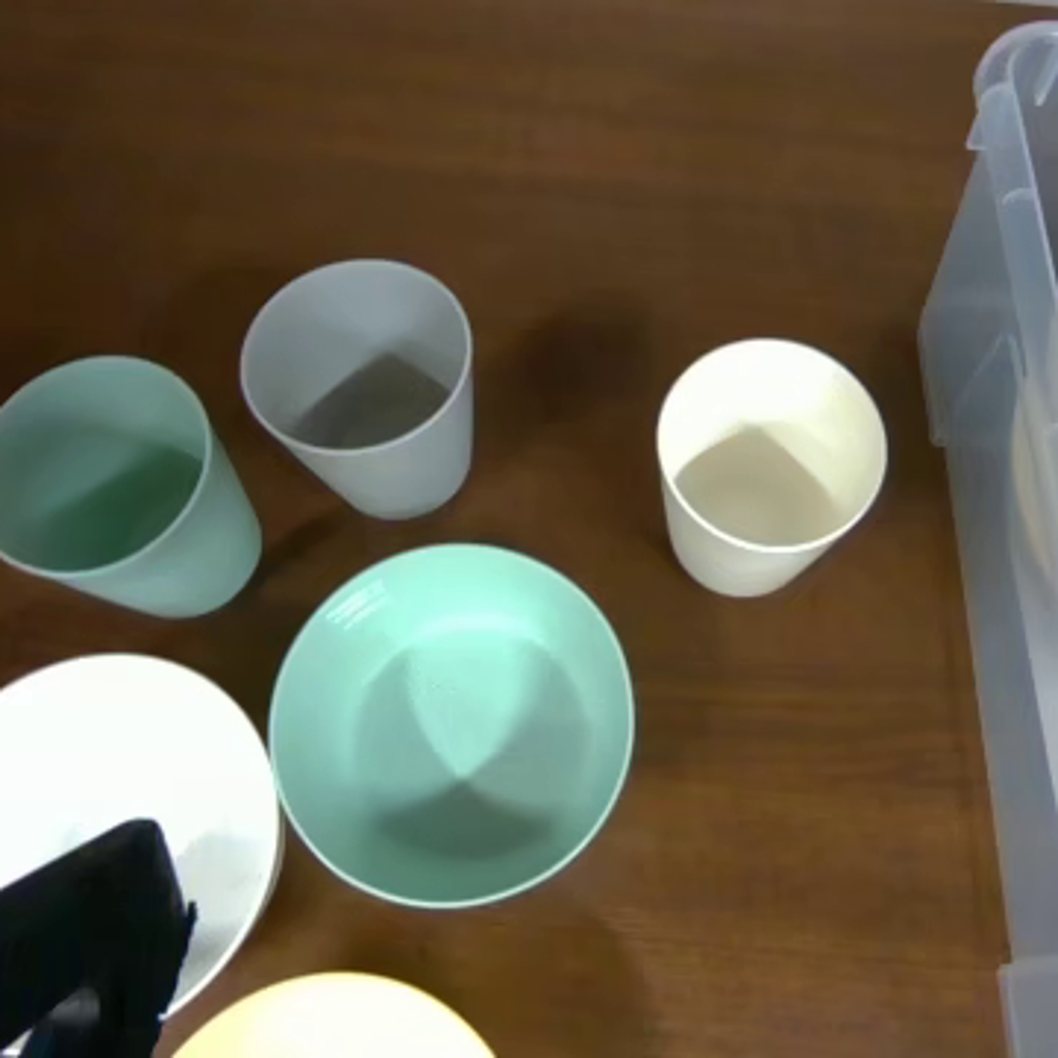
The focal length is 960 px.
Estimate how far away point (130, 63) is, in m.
0.483
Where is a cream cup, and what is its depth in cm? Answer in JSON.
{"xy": [768, 462], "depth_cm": 38.6}
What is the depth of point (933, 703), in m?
0.371
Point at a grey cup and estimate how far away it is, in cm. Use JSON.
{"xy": [357, 386], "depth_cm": 38.7}
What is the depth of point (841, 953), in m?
0.336
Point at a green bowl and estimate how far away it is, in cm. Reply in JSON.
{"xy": [454, 721], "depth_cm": 36.0}
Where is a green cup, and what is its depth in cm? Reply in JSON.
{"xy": [110, 486], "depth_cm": 36.2}
